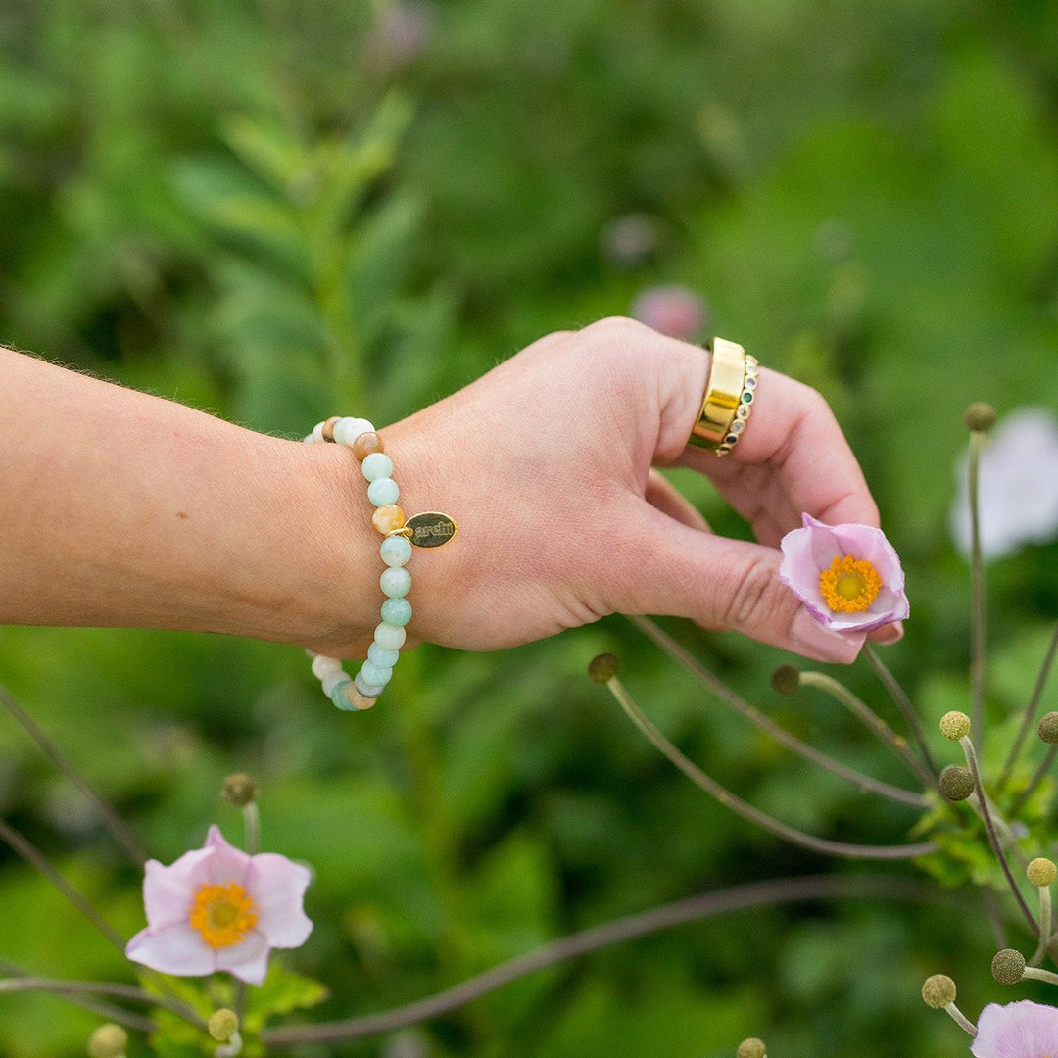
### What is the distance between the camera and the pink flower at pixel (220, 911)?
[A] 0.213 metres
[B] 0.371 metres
B

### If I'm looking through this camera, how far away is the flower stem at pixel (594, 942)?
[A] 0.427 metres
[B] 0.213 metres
A

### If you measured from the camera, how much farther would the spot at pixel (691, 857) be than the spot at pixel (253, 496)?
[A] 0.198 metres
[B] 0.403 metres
A

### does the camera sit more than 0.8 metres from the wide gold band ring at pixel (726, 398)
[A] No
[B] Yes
A

